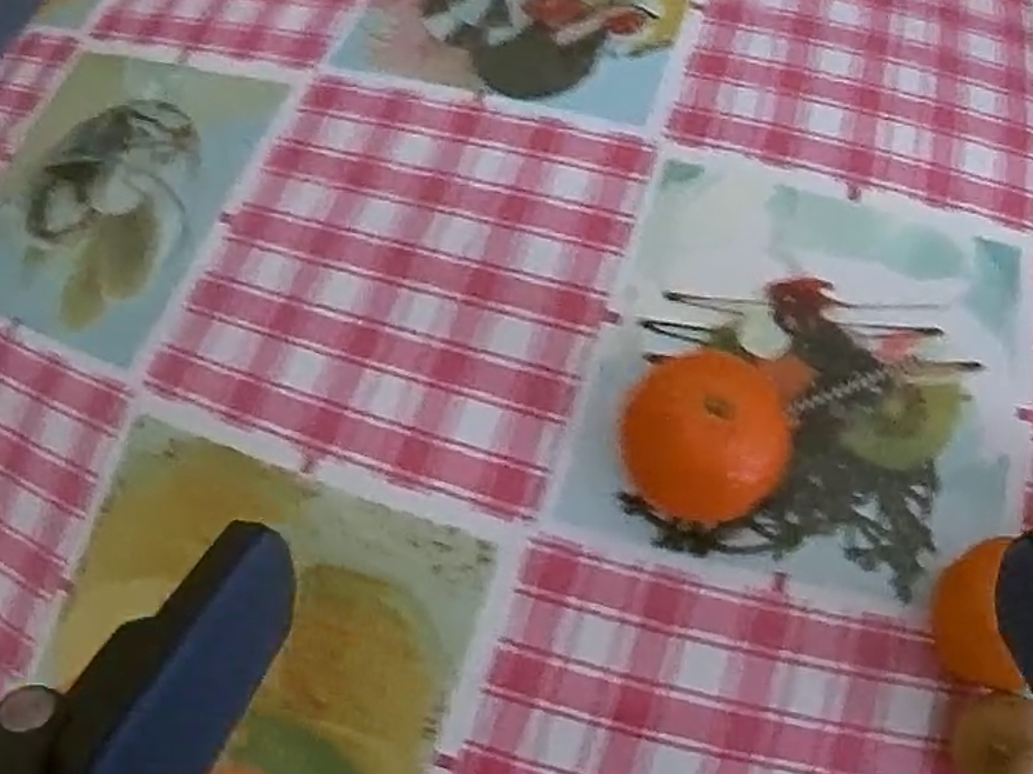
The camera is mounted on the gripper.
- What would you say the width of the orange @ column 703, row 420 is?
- Roughly 3.9 cm
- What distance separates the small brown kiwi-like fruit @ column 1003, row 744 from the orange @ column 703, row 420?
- Roughly 10.3 cm
